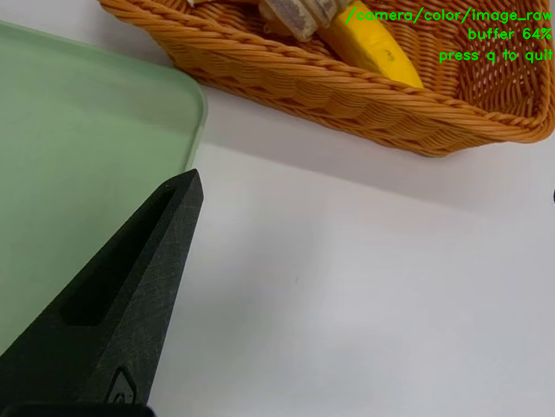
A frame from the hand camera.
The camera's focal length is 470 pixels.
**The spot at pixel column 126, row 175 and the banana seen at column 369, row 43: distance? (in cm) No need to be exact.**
19 centimetres.

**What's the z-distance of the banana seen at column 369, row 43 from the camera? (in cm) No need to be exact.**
33 centimetres.

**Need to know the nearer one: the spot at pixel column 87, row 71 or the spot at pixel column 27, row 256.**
The spot at pixel column 27, row 256.

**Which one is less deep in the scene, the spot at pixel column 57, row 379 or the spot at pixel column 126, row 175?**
The spot at pixel column 57, row 379.

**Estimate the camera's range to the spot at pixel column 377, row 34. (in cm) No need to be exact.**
33 centimetres.

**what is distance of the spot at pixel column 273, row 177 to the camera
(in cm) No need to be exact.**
33 centimetres.

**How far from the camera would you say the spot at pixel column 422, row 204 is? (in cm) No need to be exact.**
34 centimetres.

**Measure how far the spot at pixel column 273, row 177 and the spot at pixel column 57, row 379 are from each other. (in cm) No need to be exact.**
26 centimetres.

